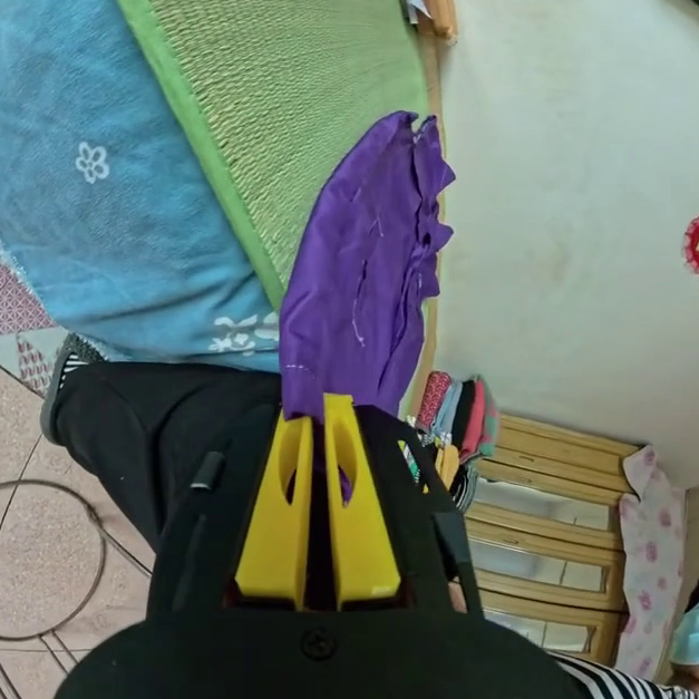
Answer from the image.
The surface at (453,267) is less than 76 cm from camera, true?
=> No.
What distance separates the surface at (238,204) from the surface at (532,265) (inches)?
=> 56.6 in.
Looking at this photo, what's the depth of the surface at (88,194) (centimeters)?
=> 15.3 cm.
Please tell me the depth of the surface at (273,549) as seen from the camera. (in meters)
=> 0.061 m.
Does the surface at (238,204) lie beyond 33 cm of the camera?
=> No.
